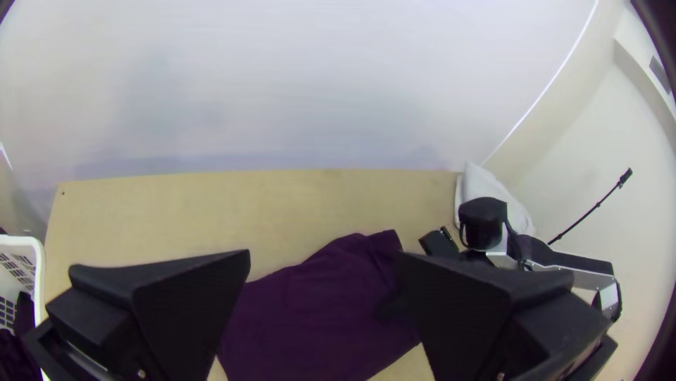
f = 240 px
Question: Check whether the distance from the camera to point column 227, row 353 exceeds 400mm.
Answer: No.

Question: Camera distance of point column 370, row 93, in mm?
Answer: Roughly 523mm from the viewpoint.

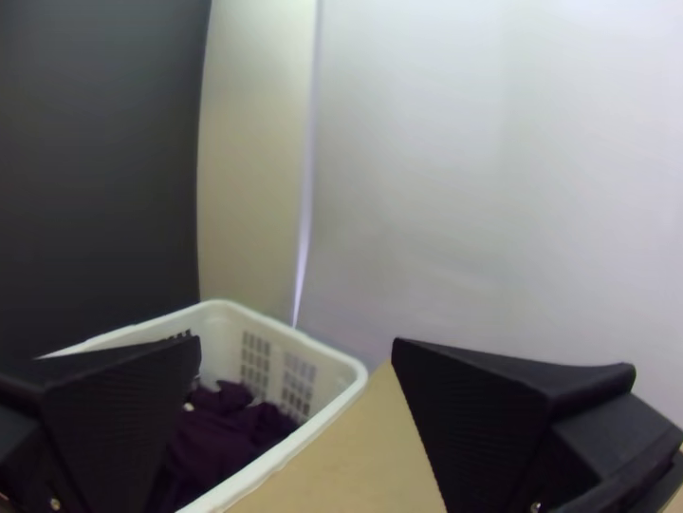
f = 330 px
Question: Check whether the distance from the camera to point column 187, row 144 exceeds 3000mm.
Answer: No.

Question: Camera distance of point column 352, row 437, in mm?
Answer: Roughly 376mm from the viewpoint.

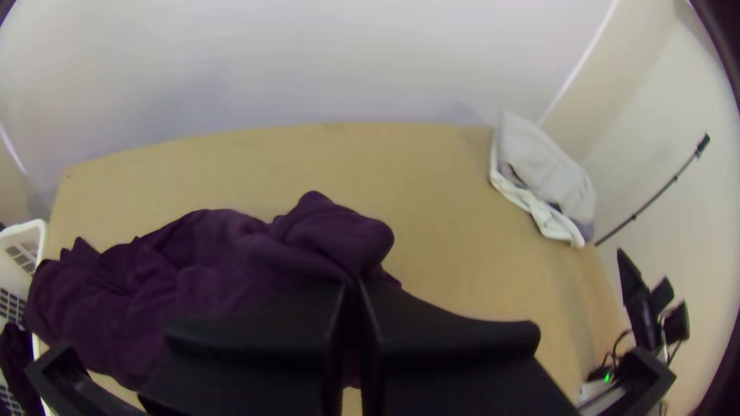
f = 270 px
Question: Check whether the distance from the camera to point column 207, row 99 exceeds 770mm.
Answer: No.

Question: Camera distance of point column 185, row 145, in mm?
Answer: Roughly 390mm from the viewpoint.

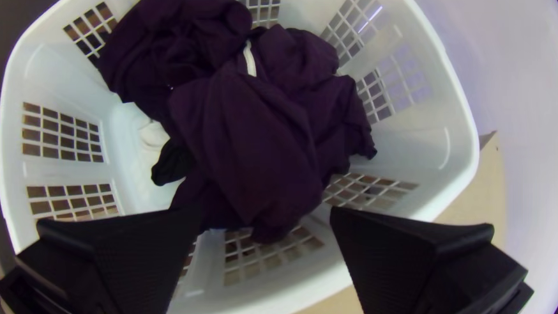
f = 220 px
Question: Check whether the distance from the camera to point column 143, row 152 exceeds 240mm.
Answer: Yes.

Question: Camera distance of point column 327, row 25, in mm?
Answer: Roughly 343mm from the viewpoint.

